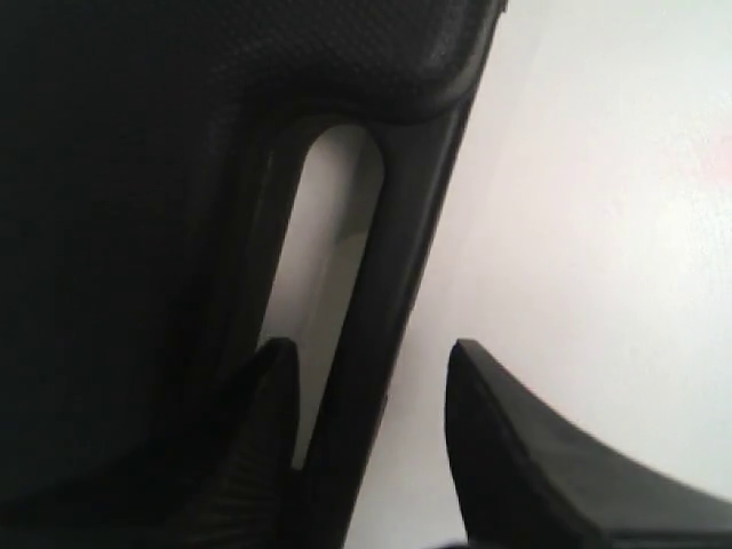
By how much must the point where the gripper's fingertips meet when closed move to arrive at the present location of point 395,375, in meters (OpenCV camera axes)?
(0.008, 0.003, 0.047)

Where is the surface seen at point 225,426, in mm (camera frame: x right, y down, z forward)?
(-19, 24, 79)

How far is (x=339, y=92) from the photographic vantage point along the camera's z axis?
0.368 feet

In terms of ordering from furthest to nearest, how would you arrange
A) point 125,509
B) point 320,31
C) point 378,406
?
1. point 378,406
2. point 320,31
3. point 125,509

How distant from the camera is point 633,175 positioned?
153 millimetres

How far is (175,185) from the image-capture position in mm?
116

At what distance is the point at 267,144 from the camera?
0.407ft

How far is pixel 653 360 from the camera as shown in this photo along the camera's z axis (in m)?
0.16

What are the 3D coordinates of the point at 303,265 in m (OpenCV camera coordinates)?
(-0.018, 0.004, 0.166)

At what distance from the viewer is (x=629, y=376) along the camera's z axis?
0.16 metres

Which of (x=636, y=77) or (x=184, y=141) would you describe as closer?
(x=184, y=141)

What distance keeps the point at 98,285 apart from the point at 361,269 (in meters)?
0.06

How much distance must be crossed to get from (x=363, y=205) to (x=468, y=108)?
0.159ft

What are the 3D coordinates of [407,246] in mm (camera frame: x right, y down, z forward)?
(10, -1, 129)

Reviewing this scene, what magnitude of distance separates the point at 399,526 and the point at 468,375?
9.5 centimetres

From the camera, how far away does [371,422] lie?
0.13 m

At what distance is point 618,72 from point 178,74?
11.2 centimetres

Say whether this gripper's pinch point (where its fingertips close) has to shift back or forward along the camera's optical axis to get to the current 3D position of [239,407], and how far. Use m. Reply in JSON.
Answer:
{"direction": "back", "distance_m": 0.035}

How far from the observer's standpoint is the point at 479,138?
0.519 ft

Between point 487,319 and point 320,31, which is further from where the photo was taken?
point 487,319

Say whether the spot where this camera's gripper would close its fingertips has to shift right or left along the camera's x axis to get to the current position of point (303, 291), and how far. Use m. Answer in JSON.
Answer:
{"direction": "left", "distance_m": 0.020}

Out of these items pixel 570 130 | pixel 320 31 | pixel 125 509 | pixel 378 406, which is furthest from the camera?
pixel 570 130

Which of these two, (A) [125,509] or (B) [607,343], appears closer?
(A) [125,509]

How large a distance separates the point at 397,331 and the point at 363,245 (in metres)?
0.04

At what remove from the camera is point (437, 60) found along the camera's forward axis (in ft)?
0.35

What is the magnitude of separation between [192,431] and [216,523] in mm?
19

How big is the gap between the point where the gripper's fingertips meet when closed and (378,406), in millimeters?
14
